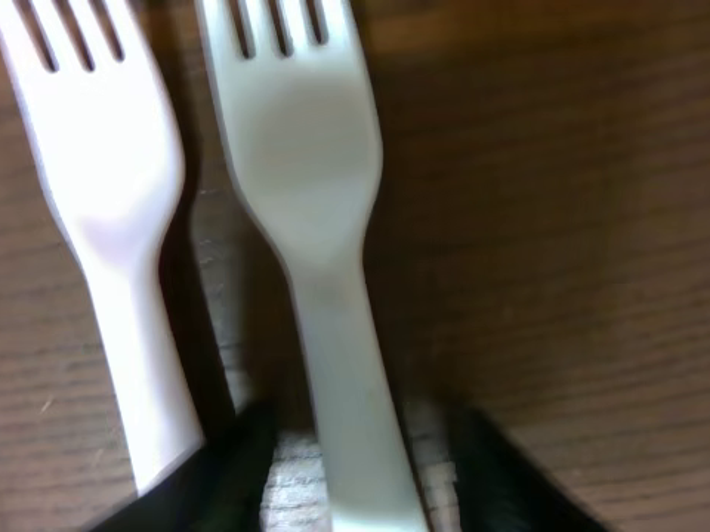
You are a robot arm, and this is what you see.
Estimate the true distance between pixel (589, 449) and pixel (698, 229). Give it in cm.
=> 4.9 cm
Checking: how far is pixel (102, 290) from my camera right now in cm?
=> 8.8 cm
How far away from the viewer does pixel (173, 21) sit in cm?
=> 8.3 cm
How far is pixel (684, 504) from me, looking through this camera in cm?
=> 10.0 cm
How far is pixel (173, 21) away from pixel (684, 504) in cm?
=> 13.9 cm
How far away does pixel (593, 266) sit from the point where this was shot in cm?
=> 9.0 cm
Range to pixel (698, 229) in cm?
=> 8.8 cm
Pixel (244, 229) — depth in cm?
=> 9.1 cm
